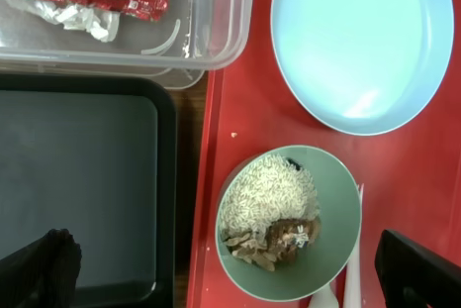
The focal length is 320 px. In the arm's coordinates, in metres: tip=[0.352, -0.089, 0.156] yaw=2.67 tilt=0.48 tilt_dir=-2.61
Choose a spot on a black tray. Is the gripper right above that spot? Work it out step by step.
Black tray: pixel (44, 151)
Going straight down, the gripper lands at: (175, 170)
Gap right in the image ≈ -0.090 m
Gap up in the image ≈ 0.011 m
Image right, in the arm's axes = (cos(yaw), sin(yaw)) = (cos(2.67), sin(2.67)) = (-0.891, 0.454)
Image up, in the arm's axes = (-sin(yaw), cos(yaw)) = (-0.454, -0.891)
Move = gap right · image right + gap up · image up = -0.090 · (-0.891, 0.454) + 0.011 · (-0.454, -0.891) = (0.075, -0.051) m
Goal = tip + move = (0.352, -0.089) + (0.075, -0.051) = (0.427, -0.140) m
Distance to move = √(0.075² + (-0.051)²) = 0.091 m
Lined up (within 0.02 m)? 0.091 ≥ 0.02, so no
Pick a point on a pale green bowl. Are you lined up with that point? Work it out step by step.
Pale green bowl: pixel (288, 284)
Going straight down, the gripper lands at: (175, 170)
Gap right in the image ≈ 0.089 m
Gap up in the image ≈ -0.097 m
Image right, in the arm's axes = (cos(yaw), sin(yaw)) = (cos(2.67), sin(2.67)) = (-0.891, 0.454)
Image up, in the arm's axes = (-sin(yaw), cos(yaw)) = (-0.454, -0.891)
Move = gap right · image right + gap up · image up = 0.089 · (-0.891, 0.454) + (-0.097) · (-0.454, -0.891) = (-0.035, 0.127) m
Goal = tip + move = (0.352, -0.089) + (-0.035, 0.127) = (0.317, 0.038) m
Distance to move = √((-0.035)² + 0.127²) = 0.132 m
Lined up (within 0.02 m)? 0.132 ≥ 0.02, so no
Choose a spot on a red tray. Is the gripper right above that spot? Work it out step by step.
Red tray: pixel (415, 165)
Going straight down, the gripper lands at: (175, 170)
Gap right in the image ≈ 0.246 m
Gap up in the image ≈ -0.013 m
Image right, in the arm's axes = (cos(yaw), sin(yaw)) = (cos(2.67), sin(2.67)) = (-0.891, 0.454)
Image up, in the arm's axes = (-sin(yaw), cos(yaw)) = (-0.454, -0.891)
Move = gap right · image right + gap up · image up = 0.246 · (-0.891, 0.454) + (-0.013) · (-0.454, -0.891) = (-0.213, 0.123) m
Goal = tip + move = (0.352, -0.089) + (-0.213, 0.123) = (0.139, 0.034) m
Distance to move = √((-0.213)² + 0.123²) = 0.246 m
Lined up (within 0.02 m)? 0.246 ≥ 0.02, so no
